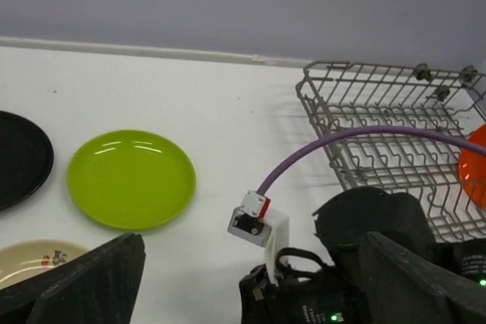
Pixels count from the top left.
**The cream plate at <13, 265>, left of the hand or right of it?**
left

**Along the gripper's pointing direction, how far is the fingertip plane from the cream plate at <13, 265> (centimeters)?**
11.0

